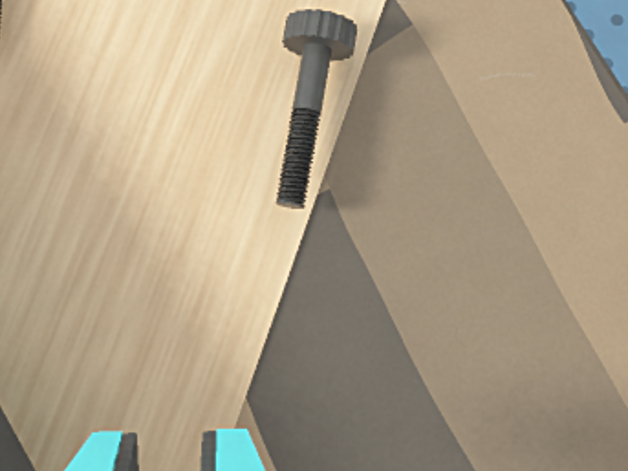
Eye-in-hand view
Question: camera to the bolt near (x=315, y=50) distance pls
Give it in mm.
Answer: 168 mm

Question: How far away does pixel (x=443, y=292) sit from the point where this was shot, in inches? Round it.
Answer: 7 in

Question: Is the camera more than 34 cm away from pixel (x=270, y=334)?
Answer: No

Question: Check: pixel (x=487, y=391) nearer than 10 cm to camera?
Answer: No

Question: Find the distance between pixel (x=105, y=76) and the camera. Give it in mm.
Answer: 176 mm

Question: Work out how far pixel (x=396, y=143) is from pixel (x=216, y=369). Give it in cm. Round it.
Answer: 6 cm

